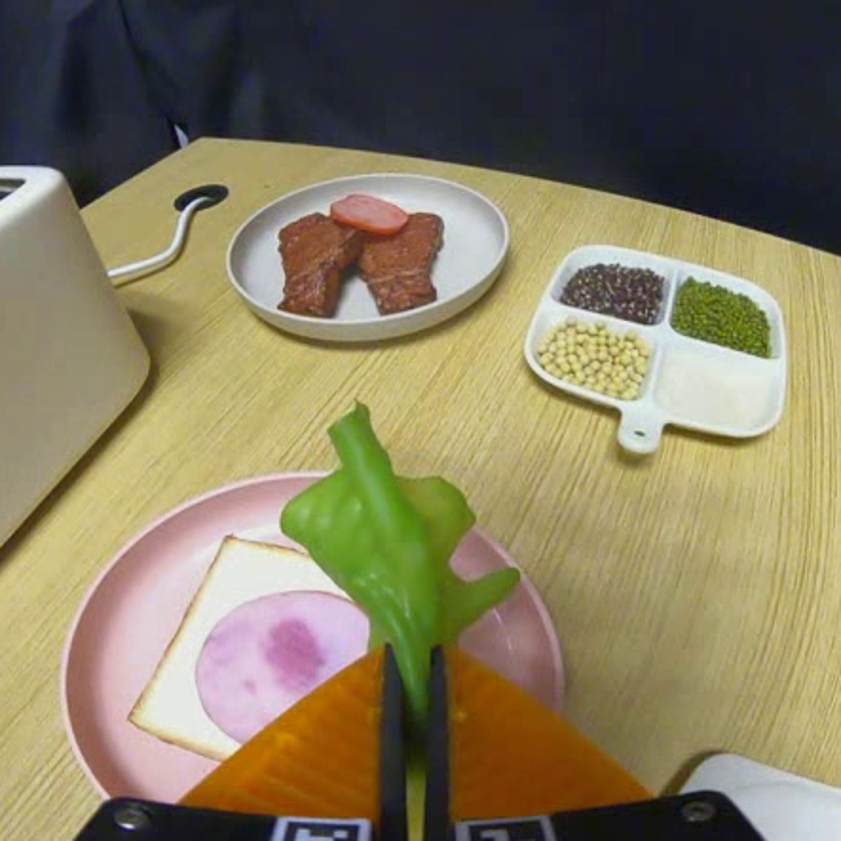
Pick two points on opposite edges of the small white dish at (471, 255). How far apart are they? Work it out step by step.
Real span ≈ 20.7 cm
Edges: (228, 269), (506, 246)
Apparent span = √((506 - 228)² + (269 - 246)²) = 279 px
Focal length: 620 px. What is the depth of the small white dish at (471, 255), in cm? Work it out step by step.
Depth = focal length × real span / apparent span = 620 × 20.7 / 279 = 46.0 cm
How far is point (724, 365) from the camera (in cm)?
34.5
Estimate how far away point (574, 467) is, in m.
0.318
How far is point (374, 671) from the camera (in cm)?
12.7
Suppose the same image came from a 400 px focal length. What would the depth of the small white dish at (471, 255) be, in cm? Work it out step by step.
Depth = focal length × real span / apparent span = 400 × 20.7 / 279 = 29.7 cm
